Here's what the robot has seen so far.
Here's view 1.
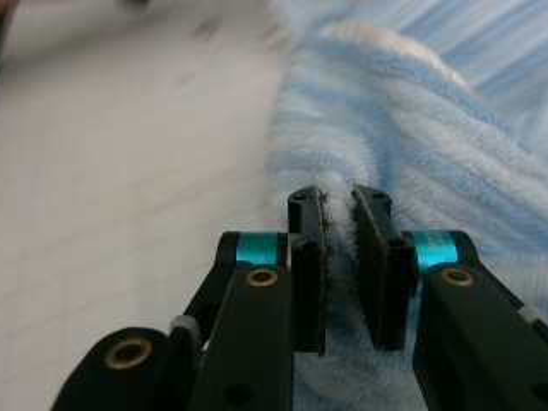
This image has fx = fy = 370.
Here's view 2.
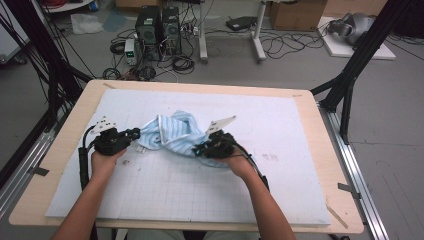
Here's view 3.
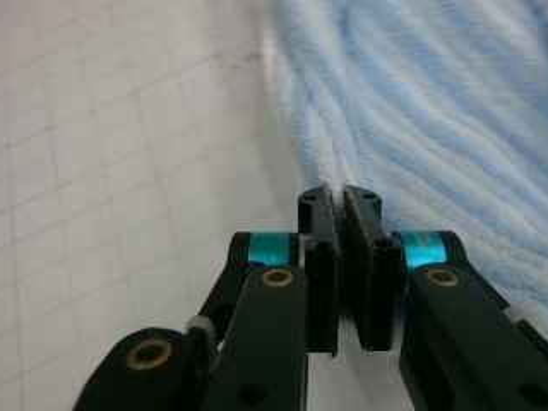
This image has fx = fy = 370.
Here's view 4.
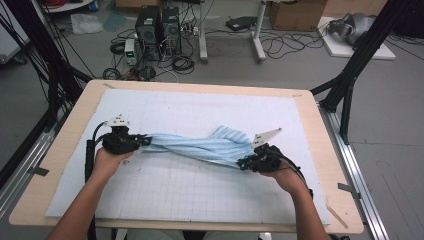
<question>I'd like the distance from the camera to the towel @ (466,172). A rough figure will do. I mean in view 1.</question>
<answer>approximately 5 inches</answer>
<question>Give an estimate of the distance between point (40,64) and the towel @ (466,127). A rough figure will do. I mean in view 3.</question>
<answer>approximately 9 inches</answer>
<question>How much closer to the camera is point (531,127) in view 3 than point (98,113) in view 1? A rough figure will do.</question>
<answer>4 inches</answer>
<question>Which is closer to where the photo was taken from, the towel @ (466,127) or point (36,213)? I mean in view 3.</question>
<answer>the towel @ (466,127)</answer>
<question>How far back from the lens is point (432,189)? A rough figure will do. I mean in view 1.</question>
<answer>approximately 6 inches</answer>
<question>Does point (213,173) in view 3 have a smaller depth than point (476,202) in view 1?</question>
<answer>no</answer>
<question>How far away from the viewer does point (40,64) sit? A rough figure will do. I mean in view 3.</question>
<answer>approximately 9 inches</answer>
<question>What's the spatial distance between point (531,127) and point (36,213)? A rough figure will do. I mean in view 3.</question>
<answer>approximately 9 inches</answer>
